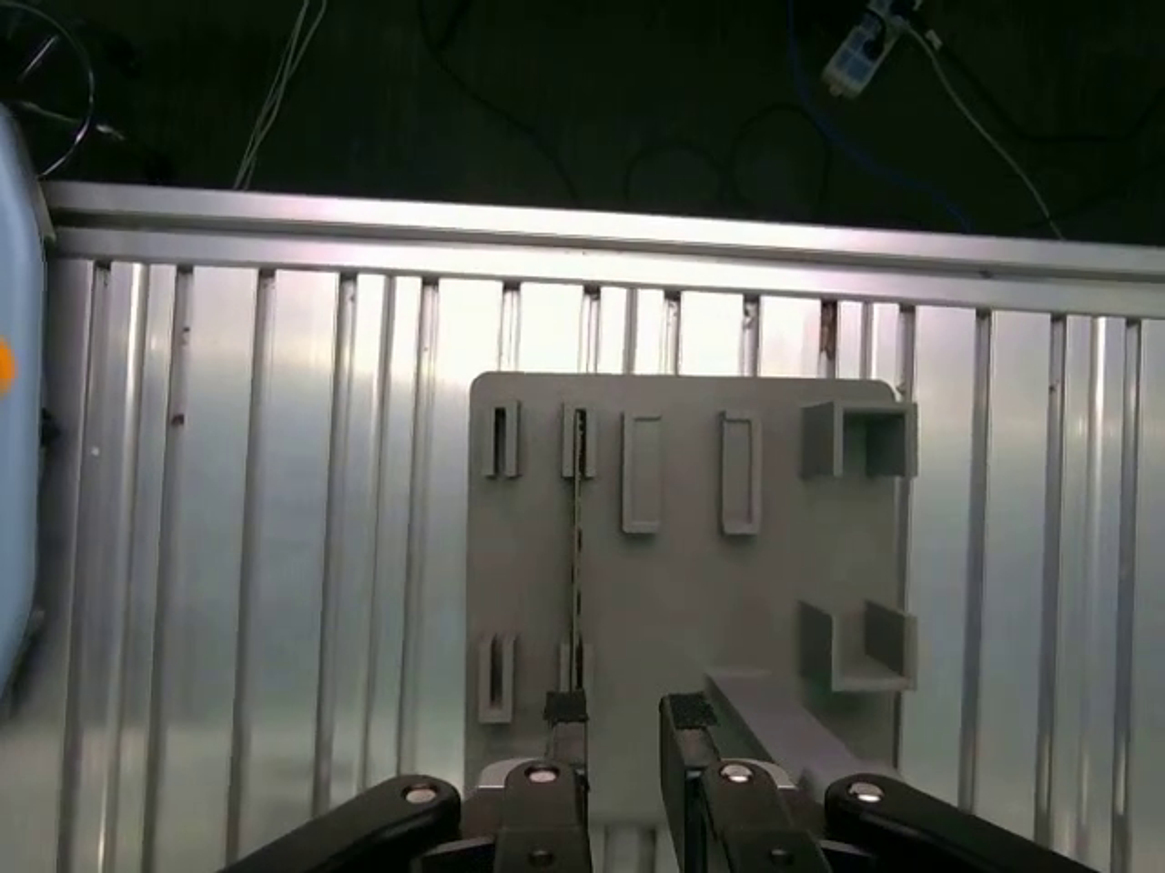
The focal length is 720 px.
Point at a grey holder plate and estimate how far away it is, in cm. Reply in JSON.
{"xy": [741, 519], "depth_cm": 33.5}
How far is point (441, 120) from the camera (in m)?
1.166
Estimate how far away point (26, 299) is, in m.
0.302
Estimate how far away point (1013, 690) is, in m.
0.353
